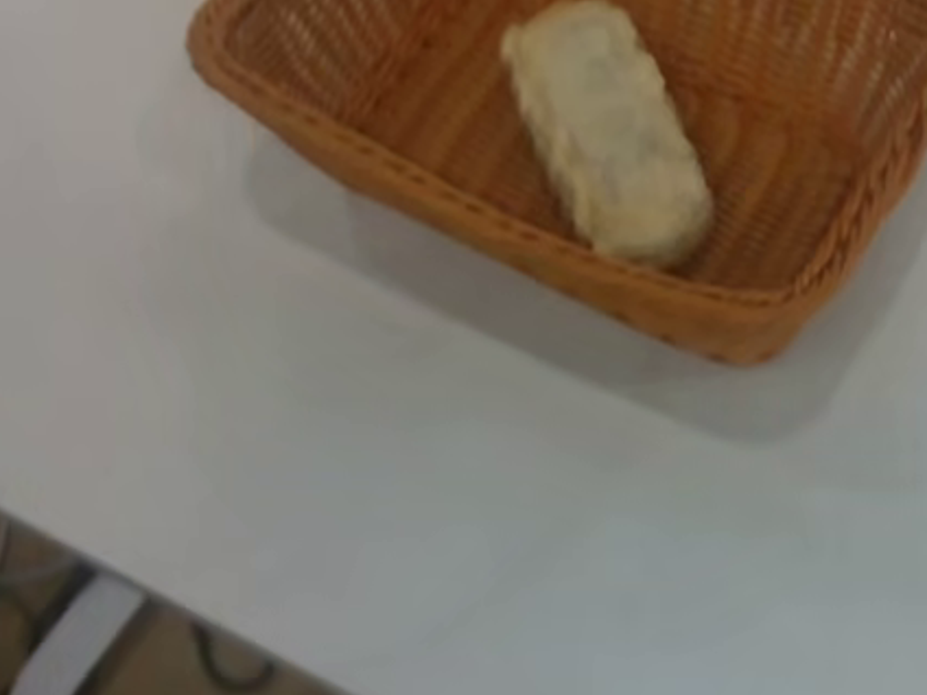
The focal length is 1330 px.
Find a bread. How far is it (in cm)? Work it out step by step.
Position in the image: (606, 127)
Edge pixels: (543, 165), (673, 107)
Size in the image = √((673 - 543)² + (165 - 107)²) = 142 px
Physical size ≈ 6.1 cm
Distance = focal length × physical size / size in the image = 1330 × 6.1 / 142 = 57.1 cm
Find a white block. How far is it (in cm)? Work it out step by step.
Position in the image: (77, 645)
Edge pixels: (48, 630), (96, 664)
Size in the image = √((96 - 48)² + (664 - 630)²) = 59 px
Physical size ≈ 6.7 cm
Distance = focal length × physical size / size in the image = 1330 × 6.7 / 59 = 151.0 cm
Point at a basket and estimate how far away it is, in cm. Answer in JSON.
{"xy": [731, 328], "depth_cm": 50.2}
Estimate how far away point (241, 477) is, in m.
0.561
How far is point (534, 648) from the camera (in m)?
0.531
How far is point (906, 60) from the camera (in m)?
0.582
